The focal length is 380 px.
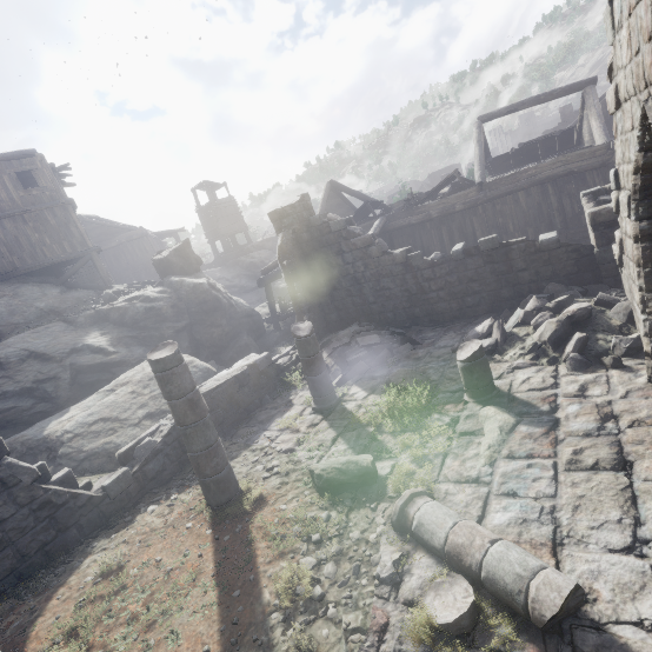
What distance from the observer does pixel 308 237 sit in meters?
14.0

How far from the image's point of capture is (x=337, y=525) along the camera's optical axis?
5.77m

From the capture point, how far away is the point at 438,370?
31.6 feet

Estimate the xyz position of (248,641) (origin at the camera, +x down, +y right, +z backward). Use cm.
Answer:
(362, -89, -439)

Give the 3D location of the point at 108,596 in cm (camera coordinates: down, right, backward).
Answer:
(385, -310, -544)

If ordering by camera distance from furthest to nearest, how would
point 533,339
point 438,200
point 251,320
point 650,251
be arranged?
1. point 251,320
2. point 438,200
3. point 533,339
4. point 650,251

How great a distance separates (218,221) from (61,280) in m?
23.6

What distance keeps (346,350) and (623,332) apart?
691 centimetres

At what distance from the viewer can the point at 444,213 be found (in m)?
17.4

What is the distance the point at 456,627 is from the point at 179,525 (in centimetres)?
479

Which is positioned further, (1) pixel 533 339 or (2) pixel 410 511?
(1) pixel 533 339

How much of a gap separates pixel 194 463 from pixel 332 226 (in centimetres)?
947

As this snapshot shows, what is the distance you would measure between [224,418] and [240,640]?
6.12 m

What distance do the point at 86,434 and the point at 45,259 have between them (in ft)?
49.7

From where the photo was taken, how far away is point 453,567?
451cm

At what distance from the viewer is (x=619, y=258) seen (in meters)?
7.73

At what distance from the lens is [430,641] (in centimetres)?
389

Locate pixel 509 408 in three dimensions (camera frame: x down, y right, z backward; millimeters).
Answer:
(1531, 3411, -7058)

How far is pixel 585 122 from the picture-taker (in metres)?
18.1

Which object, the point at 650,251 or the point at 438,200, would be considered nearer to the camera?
the point at 650,251

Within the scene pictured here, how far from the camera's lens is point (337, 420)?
8948 millimetres

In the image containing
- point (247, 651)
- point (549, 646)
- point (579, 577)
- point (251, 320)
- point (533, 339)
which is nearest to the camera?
point (549, 646)
